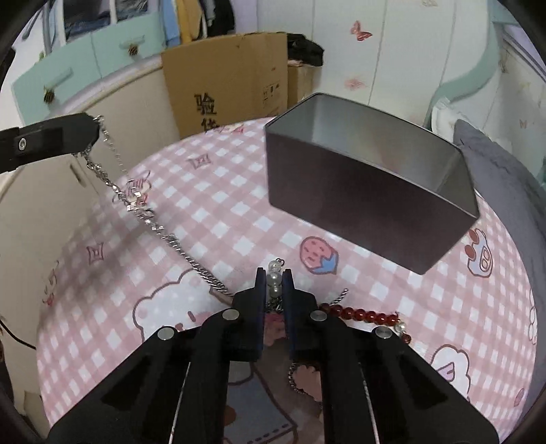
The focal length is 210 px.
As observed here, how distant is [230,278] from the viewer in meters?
0.133

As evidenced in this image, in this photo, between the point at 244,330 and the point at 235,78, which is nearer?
the point at 244,330

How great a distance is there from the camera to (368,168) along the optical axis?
0.097 meters

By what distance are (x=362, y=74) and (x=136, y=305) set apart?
1.370 m

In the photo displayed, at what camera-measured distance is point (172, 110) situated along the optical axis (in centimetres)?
80.1

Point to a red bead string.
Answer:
(361,314)

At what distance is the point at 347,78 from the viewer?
3.208 feet

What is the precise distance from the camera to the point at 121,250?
145mm

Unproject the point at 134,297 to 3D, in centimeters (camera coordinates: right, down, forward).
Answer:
(-9.7, 5.4, 12.1)

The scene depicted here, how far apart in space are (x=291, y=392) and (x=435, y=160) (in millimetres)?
207

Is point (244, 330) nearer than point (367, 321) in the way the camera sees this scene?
Yes

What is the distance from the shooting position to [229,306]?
0.121 m

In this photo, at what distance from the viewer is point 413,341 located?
0.098 m

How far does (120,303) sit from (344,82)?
1381mm

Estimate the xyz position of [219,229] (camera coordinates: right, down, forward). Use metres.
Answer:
(-0.039, 0.005, 0.156)

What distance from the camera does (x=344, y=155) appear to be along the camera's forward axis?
0.101m

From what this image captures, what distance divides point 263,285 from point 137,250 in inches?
4.42

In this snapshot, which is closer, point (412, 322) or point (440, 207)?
point (440, 207)
